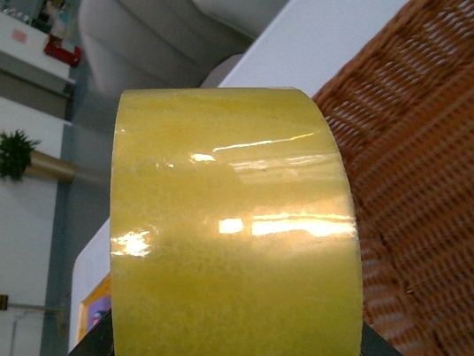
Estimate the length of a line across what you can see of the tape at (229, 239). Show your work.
True span ≈ 4.7 cm
Edge pixels: (110, 256), (360, 256)
Span in the image = 360 − 110 = 250 px
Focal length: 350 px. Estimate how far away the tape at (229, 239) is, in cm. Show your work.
Depth = focal length × true span ÷ span in the image = 350 × 4.7 ÷ 250 = 6.6 cm
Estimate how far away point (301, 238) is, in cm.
6.7
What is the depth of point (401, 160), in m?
0.293
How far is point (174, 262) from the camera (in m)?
0.064
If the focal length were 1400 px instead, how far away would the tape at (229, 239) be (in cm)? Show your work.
Depth = focal length × true span ÷ span in the image = 1400 × 4.7 ÷ 250 = 26.3 cm
